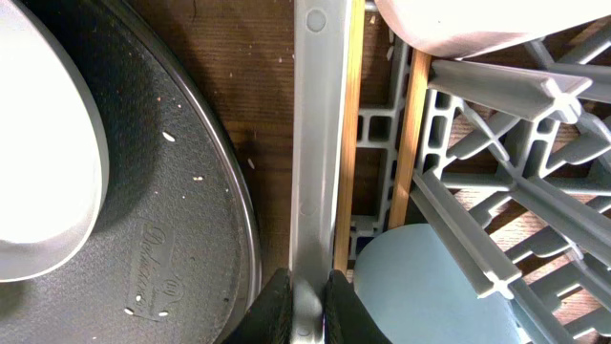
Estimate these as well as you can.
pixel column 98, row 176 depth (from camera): 159 millimeters
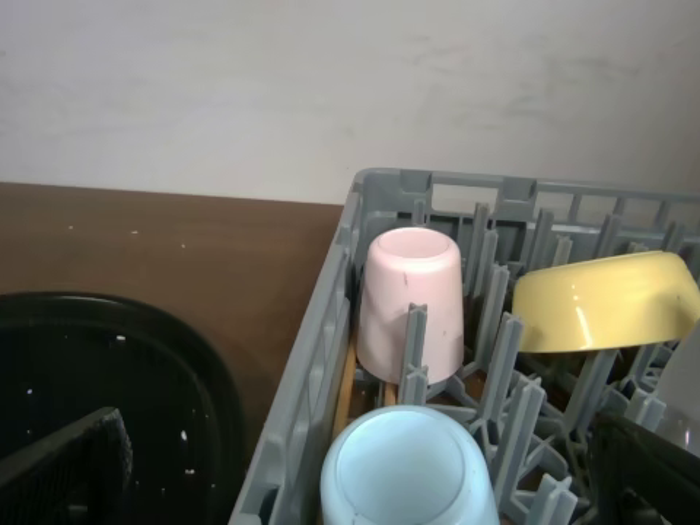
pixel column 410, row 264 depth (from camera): 281 millimeters
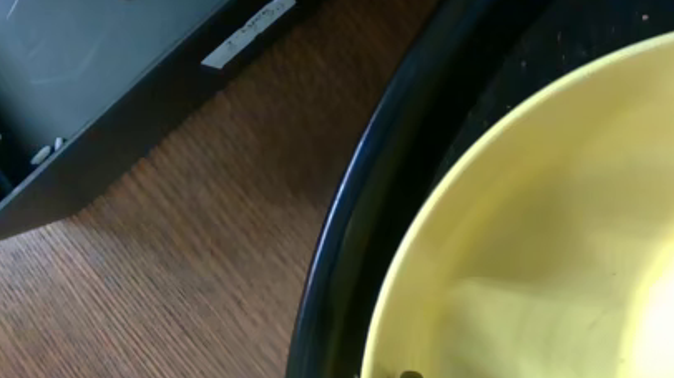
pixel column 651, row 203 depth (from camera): 103 millimeters
